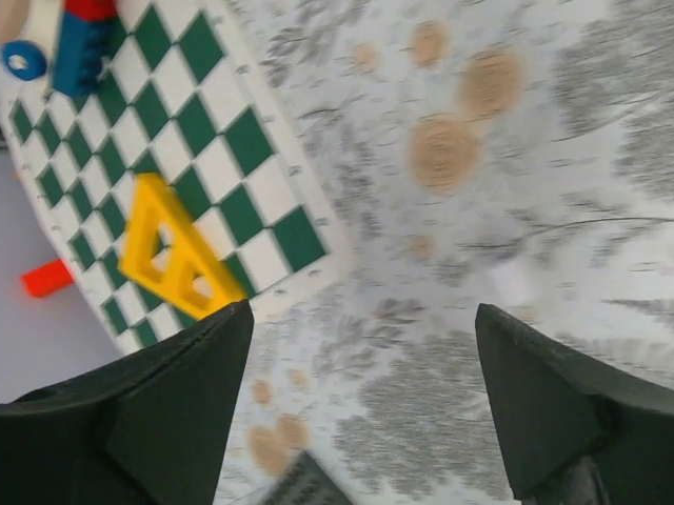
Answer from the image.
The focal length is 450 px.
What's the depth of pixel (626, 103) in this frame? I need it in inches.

7.2 inches

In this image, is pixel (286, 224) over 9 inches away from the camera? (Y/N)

Y

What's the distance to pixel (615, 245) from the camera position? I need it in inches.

7.7 inches

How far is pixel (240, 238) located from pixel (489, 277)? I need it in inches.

7.1 inches

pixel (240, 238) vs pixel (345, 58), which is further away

Pixel (240, 238)

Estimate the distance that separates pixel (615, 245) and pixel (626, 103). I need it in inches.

2.4 inches

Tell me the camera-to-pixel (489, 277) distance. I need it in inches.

9.2 inches

